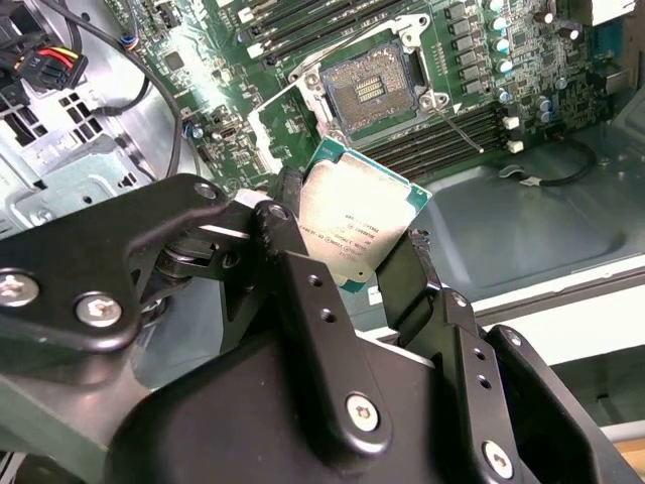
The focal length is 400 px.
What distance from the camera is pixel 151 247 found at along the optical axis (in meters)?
0.086

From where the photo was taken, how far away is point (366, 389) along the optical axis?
0.220ft

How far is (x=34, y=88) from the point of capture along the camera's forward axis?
264 mm

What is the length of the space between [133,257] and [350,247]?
8.7cm

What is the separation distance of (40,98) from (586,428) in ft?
1.098

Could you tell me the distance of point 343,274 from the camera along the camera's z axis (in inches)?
6.19

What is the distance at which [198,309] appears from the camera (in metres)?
0.327

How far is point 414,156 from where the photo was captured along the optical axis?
31.7 centimetres

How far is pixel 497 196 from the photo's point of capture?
0.292m

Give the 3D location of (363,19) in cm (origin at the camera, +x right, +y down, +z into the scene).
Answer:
(2.8, -14.6, 26.3)

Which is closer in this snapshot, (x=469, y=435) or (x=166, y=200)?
(x=469, y=435)

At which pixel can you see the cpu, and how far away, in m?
[356,217], 0.147 m

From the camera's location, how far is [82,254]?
0.070 meters

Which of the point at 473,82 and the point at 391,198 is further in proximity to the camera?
the point at 473,82

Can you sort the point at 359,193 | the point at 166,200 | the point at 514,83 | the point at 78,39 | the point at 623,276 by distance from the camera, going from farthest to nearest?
the point at 514,83
the point at 78,39
the point at 623,276
the point at 359,193
the point at 166,200

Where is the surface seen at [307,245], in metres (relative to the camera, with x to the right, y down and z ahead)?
(-0.005, 0.002, 0.151)

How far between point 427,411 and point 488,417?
0.011m

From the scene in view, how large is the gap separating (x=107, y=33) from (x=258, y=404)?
0.289 meters
